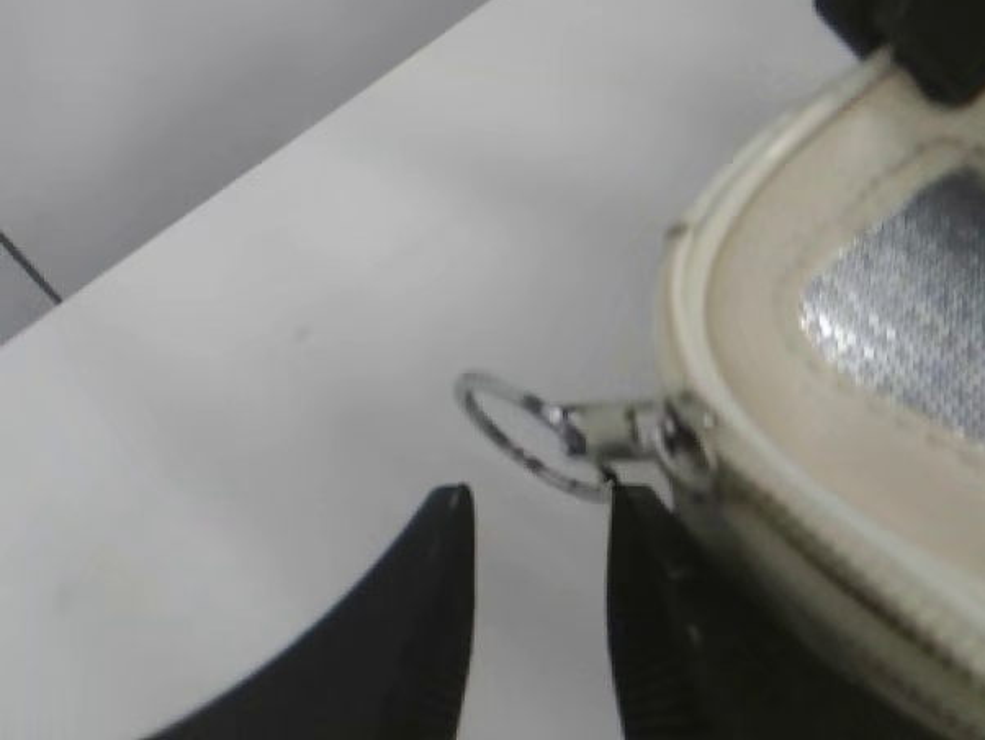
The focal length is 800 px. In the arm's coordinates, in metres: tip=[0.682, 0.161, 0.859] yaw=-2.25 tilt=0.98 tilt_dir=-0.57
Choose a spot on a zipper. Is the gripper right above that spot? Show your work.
Zipper: at (851, 568)
Spot straight below the gripper: (602, 696)
Offset right in the image ≈ 0.036 m
Offset up in the image ≈ -0.012 m (measured in the arm's xy plane; from this camera angle, the point appears above the landing spot)
Image right, in the arm's axes = (cos(yaw), sin(yaw)) = (cos(-2.25), sin(-2.25)) = (-0.628, -0.778)
Image up, in the arm's axes = (-sin(yaw), cos(yaw)) = (0.778, -0.628)
Move = offset right × image right + offset up × image up = 0.036 × (-0.628, -0.778) + (-0.012) × (0.778, -0.628) = (-0.032, -0.020) m
Target = tip + move = (0.682, 0.161) + (-0.032, -0.020) = (0.650, 0.141) m
Distance to move = √((-0.032)² + (-0.020)²) = 0.038 m
Lined up (within 0.02 m)? 0.038 ≥ 0.02, so no
